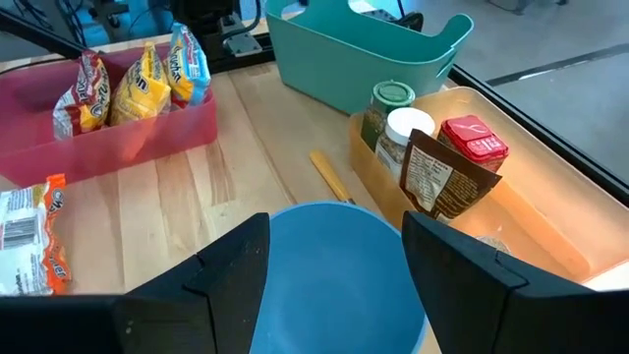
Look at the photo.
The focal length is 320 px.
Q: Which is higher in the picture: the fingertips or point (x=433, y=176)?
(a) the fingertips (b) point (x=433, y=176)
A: b
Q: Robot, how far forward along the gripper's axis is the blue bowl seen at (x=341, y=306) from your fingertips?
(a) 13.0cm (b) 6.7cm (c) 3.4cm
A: a
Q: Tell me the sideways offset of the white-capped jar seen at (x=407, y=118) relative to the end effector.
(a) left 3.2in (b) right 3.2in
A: b
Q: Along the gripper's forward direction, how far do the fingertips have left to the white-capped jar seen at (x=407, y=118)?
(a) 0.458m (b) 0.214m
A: b
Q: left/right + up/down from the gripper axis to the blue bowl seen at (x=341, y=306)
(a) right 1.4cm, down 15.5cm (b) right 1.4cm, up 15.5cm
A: a
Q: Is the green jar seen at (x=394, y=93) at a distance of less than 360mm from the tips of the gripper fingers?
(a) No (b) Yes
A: b
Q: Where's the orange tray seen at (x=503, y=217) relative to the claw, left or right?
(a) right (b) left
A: a
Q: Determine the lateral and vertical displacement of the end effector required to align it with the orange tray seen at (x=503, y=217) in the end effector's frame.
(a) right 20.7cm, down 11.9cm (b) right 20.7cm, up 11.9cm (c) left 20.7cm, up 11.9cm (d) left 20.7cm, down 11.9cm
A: a
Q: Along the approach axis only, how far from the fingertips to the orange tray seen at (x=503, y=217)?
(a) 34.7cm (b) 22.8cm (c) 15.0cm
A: b
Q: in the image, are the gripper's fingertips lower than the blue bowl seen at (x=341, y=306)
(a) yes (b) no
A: b
